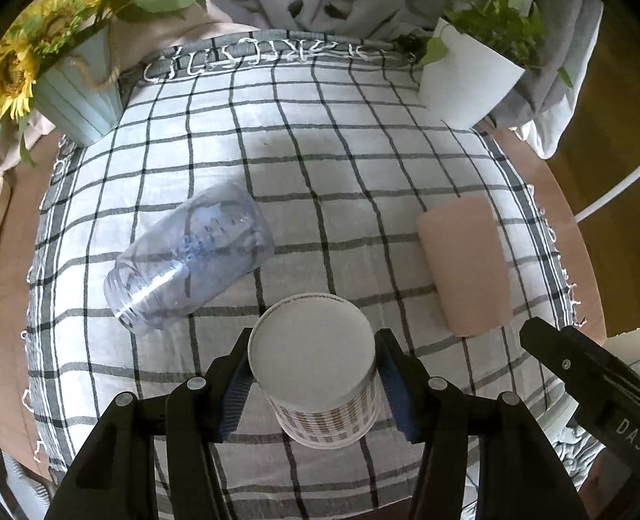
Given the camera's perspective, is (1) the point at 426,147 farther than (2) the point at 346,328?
Yes

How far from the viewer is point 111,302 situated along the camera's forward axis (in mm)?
127

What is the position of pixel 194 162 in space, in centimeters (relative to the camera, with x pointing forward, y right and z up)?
(23.7, -13.1, 10.3)

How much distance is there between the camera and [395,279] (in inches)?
8.55

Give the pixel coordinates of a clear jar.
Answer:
[188, 260]

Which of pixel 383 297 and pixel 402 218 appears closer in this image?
pixel 383 297

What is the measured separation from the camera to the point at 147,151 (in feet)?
0.777

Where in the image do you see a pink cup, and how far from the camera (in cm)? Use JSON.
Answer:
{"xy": [463, 269], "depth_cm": 17.5}

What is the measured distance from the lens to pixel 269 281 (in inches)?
7.99

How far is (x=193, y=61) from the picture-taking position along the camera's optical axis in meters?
0.286

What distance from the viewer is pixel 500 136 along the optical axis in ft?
1.139

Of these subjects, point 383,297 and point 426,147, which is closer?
point 383,297

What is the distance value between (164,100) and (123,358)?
338 mm

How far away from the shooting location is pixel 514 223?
26.4 centimetres

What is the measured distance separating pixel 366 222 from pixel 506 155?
287 mm

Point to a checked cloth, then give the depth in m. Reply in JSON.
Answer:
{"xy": [319, 159], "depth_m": 0.254}

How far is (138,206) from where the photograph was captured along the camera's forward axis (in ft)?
0.688

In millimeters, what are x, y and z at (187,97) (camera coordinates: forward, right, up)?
(276, -182, 227)

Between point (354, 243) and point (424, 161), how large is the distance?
0.147 meters

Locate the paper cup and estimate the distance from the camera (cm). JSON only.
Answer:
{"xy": [315, 362], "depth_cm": 8.5}

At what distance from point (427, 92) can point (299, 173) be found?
0.254m
